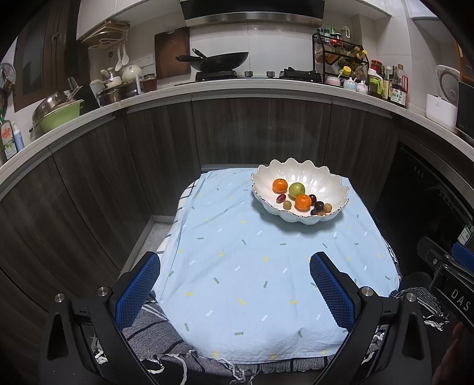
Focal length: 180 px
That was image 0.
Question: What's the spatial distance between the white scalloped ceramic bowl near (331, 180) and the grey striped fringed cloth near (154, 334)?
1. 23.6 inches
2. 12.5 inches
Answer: 1

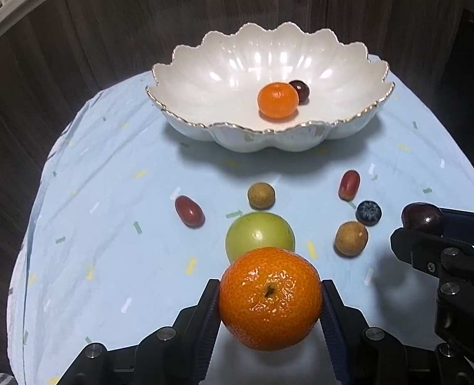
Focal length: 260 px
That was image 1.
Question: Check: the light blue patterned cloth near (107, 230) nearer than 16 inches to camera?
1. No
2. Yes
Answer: 2

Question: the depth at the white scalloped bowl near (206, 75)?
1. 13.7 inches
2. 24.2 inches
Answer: 1

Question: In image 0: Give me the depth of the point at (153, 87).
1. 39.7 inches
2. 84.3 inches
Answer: 1

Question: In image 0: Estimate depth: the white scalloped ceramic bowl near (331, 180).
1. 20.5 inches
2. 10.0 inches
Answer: 1

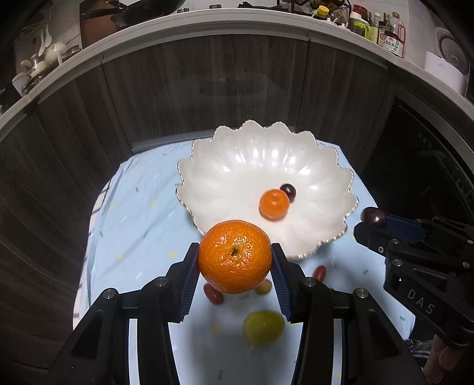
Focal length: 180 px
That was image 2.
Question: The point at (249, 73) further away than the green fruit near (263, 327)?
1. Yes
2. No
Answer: 1

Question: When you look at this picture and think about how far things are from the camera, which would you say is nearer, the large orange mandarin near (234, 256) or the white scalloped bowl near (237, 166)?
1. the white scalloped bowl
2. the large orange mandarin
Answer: 2

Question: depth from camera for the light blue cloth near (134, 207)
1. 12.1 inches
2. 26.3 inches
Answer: 1

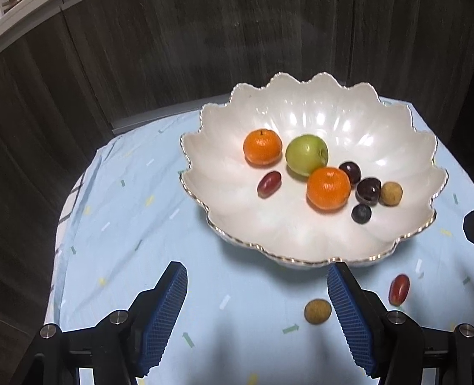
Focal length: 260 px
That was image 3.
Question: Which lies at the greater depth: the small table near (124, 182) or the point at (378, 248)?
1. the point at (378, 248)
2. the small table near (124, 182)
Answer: 2

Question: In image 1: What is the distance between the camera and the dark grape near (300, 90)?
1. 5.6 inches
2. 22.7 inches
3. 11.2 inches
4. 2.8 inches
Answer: 3

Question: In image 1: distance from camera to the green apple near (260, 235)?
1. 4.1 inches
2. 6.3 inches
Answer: 2

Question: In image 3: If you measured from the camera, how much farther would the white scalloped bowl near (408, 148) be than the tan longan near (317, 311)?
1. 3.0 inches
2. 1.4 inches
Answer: 1

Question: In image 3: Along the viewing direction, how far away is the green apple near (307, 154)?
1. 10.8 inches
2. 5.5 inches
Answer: 1

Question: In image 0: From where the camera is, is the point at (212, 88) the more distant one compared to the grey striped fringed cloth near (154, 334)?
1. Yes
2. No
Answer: 1

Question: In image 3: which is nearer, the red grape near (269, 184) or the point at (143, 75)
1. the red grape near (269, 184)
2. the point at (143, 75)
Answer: 1

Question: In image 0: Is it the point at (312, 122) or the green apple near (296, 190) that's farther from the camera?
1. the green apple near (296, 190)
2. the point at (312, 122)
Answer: 2

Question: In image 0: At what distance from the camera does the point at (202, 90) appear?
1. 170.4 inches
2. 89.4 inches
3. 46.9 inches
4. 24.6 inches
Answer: 4

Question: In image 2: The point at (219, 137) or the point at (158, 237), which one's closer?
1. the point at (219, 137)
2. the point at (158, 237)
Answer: 2

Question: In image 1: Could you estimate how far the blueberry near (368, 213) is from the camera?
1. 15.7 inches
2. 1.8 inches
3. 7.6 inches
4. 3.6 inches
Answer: 3

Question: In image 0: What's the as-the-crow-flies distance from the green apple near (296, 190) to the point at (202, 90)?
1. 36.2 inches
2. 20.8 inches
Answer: 2

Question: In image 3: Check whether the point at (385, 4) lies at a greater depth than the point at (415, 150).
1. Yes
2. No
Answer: 1

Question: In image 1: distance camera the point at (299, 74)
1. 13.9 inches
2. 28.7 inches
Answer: 1

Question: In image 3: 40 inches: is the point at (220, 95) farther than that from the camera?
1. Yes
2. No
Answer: 2

